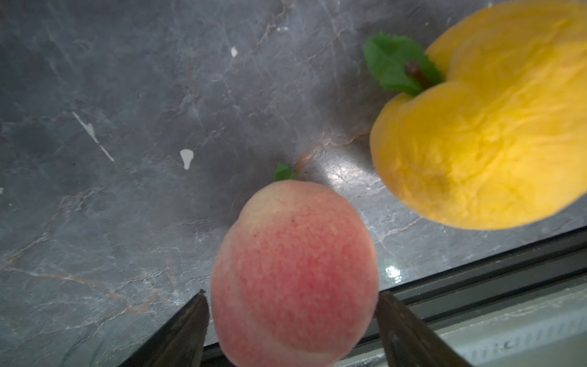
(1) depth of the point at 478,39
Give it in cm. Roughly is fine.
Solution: 7 cm
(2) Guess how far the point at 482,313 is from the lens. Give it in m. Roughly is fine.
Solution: 0.18 m
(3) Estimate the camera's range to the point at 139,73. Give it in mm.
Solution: 97 mm
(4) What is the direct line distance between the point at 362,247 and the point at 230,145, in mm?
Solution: 82 mm
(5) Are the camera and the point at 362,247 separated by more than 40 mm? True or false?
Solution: true
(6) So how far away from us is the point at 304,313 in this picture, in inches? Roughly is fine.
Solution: 3 in
